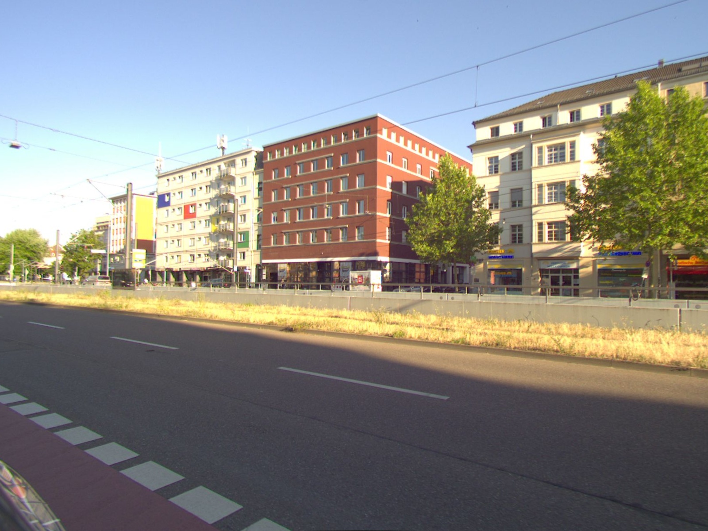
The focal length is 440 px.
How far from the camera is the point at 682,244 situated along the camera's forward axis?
29921 millimetres

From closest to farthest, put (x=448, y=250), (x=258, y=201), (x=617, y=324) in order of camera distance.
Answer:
(x=617, y=324)
(x=448, y=250)
(x=258, y=201)

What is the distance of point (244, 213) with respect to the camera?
221 ft

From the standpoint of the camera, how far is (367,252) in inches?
2067

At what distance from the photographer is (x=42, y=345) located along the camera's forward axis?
31.8 ft

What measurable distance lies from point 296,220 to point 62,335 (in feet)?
163

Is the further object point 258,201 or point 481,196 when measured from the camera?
point 258,201

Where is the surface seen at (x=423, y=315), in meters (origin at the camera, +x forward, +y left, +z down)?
(14.23, -2.25, 1.57)

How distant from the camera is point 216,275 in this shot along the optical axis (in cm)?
7606

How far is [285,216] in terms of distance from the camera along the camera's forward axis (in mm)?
62002

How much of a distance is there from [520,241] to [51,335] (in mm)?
42396

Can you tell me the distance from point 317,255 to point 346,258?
4837 millimetres

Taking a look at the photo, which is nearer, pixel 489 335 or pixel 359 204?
pixel 489 335

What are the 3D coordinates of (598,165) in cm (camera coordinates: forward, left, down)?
(3714, -2084, -832)

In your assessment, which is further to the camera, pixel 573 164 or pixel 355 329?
pixel 573 164

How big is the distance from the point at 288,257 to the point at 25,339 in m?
50.4

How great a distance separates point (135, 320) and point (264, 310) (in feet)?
15.3

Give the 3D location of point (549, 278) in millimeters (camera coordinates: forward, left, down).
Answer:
(40166, -18004, 1163)

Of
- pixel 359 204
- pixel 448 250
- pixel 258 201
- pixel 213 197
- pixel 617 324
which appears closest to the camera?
pixel 617 324

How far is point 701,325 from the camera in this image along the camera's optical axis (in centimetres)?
982

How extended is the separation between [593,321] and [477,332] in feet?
10.6

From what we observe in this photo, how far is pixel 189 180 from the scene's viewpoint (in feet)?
256

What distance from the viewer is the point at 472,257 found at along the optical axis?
38.0 meters
